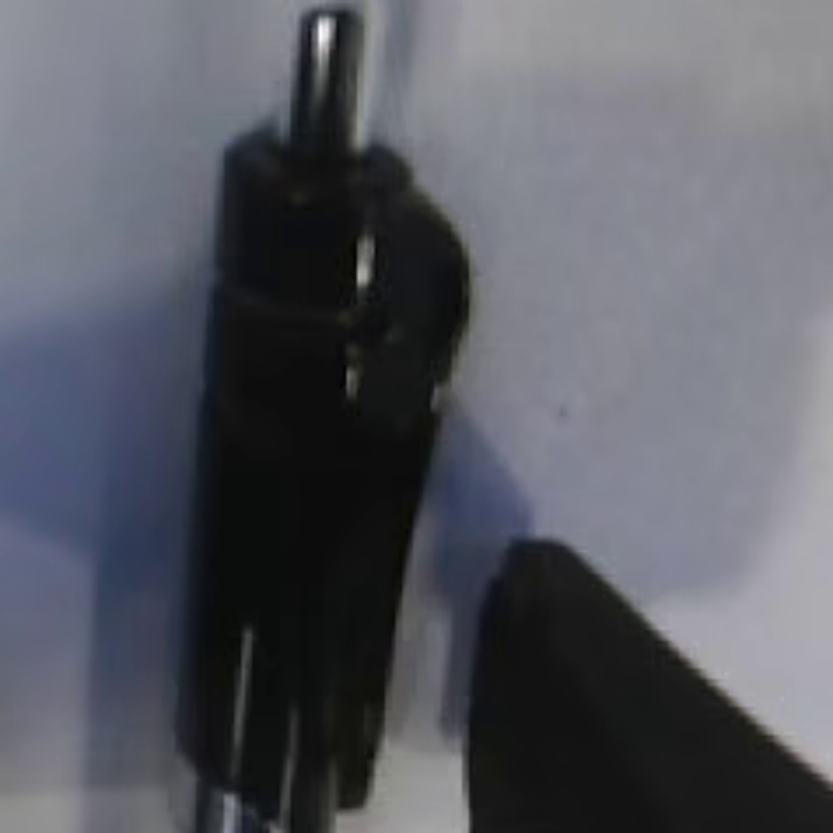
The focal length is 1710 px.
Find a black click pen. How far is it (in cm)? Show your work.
Pixel: (344, 278)
Endpoints: (190, 564), (399, 583)
Span in the image = √((399 − 190)² + (583 − 564)²) = 210 px
Real span ≈ 1.3 cm
Distance = focal length × real span ÷ span in the image = 1710 × 1.3 ÷ 210 = 10.6 cm
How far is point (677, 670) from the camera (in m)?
0.098
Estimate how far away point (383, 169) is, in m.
0.100
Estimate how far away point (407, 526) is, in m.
0.109
